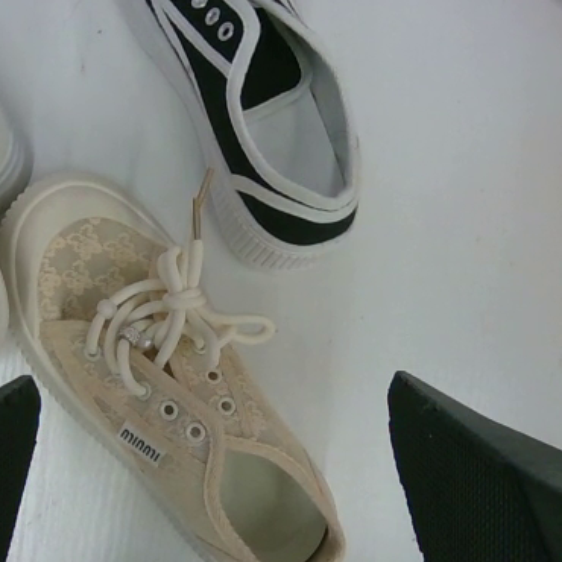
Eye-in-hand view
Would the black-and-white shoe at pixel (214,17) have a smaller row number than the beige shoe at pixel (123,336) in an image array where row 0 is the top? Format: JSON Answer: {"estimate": "yes"}
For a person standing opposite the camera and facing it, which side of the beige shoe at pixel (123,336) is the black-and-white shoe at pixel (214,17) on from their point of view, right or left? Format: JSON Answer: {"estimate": "left"}
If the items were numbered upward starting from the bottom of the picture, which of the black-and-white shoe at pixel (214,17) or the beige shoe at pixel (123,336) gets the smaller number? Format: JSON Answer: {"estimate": "the beige shoe"}
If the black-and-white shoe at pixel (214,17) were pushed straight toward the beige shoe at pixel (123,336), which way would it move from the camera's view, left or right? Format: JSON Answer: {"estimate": "left"}
